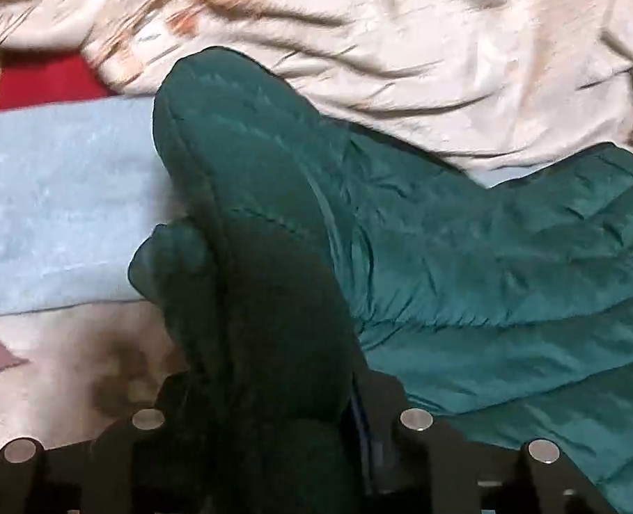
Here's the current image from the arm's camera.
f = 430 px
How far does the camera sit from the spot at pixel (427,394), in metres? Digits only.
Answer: 0.185
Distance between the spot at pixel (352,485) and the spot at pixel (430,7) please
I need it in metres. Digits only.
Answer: 0.485
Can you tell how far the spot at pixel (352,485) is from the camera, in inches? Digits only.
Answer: 2.9
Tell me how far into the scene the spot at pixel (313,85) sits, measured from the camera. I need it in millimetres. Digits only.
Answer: 361
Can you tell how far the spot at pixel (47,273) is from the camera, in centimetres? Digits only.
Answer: 20.3
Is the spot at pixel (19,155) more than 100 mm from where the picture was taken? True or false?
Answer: true
